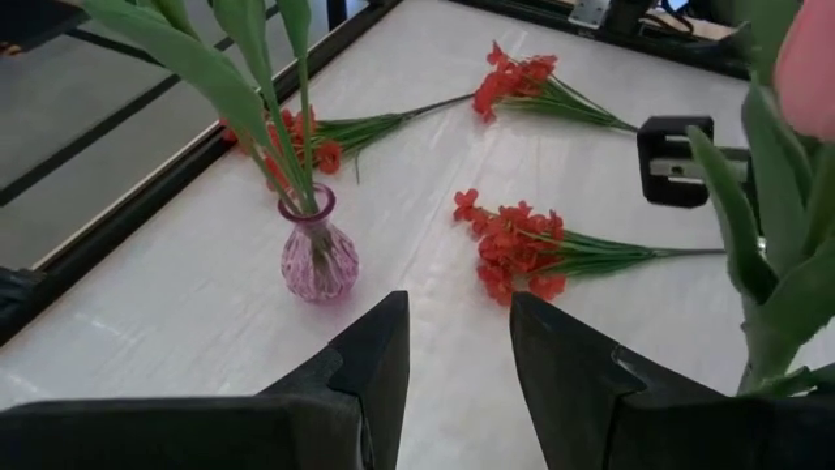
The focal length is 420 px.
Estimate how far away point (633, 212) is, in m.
0.447
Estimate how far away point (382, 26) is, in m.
0.645
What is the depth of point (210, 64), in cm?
14.1
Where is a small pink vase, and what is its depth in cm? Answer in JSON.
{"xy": [320, 252], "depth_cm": 31.0}
